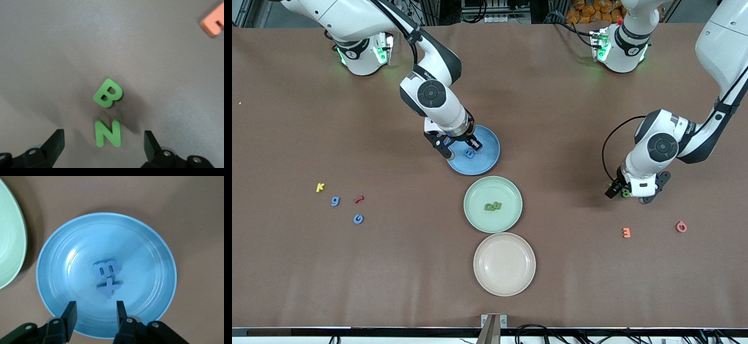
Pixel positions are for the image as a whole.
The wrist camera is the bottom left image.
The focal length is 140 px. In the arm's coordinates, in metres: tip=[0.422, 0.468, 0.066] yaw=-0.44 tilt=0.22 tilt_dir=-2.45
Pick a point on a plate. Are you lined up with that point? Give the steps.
Plate: pixel (146, 258)
Going straight down, the gripper lands at: (102, 280)
Error right in the image ≈ 0.064 m
Error up in the image ≈ 0.038 m
Image right, in the arm's axes = (cos(yaw), sin(yaw)) = (cos(-0.44), sin(-0.44)) = (0.905, -0.426)
Image up, in the arm's axes = (-sin(yaw), cos(yaw)) = (0.426, 0.905)
Move = error right × image right + error up × image up = 0.064 × (0.905, -0.426) + 0.038 × (0.426, 0.905) = (0.074, 0.007) m
New position = tip + move = (0.422, 0.468) + (0.074, 0.007) = (0.496, 0.475) m
Distance to move = √(0.074² + 0.007²) = 0.074 m
Lined up (within 0.02 m)? 0.074 ≥ 0.02, so no
